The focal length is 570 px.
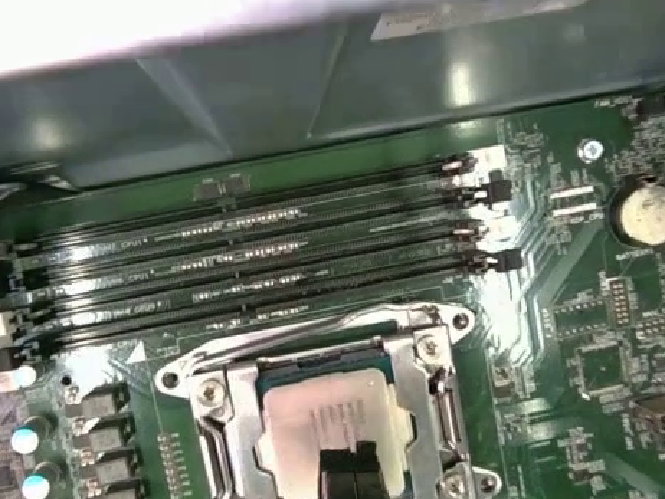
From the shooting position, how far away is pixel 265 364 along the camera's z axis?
176 millimetres

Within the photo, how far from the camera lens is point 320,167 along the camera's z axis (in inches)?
7.00

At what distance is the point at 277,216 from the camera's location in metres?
0.177

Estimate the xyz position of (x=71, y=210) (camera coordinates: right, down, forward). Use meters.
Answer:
(-0.080, -0.012, 0.172)

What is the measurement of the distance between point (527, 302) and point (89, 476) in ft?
0.495

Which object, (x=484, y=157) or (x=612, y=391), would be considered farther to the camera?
(x=612, y=391)

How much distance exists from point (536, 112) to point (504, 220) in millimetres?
41

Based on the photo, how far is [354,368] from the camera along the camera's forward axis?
177 millimetres

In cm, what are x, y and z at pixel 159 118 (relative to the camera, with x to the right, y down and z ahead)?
(-3.4, -2.6, 11.2)

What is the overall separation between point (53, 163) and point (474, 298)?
0.131 meters

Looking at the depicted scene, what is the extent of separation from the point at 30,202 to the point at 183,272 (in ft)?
0.166

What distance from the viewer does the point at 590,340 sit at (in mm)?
192

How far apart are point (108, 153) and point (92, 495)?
0.360ft

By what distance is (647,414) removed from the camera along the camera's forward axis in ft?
0.617

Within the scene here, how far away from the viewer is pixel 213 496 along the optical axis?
17.8 centimetres

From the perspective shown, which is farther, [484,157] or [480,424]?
[480,424]

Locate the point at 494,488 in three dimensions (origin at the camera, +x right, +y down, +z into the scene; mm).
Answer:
(54, 79, 190)

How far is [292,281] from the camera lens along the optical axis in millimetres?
179

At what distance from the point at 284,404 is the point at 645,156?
142 millimetres

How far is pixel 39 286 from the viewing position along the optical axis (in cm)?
16.8
